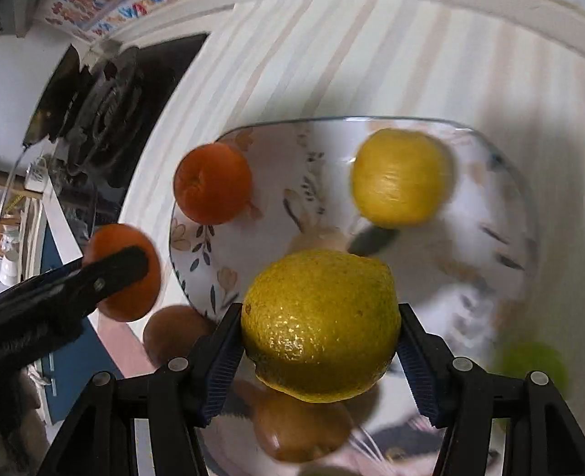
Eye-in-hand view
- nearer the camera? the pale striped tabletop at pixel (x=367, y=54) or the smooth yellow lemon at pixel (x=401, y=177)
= smooth yellow lemon
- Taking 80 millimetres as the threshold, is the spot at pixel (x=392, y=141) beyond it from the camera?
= Yes
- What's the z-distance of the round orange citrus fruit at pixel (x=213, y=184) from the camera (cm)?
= 18.8
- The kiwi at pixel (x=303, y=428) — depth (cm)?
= 13.7
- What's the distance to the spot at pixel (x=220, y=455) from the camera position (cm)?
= 22.6
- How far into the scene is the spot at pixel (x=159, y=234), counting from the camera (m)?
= 0.291
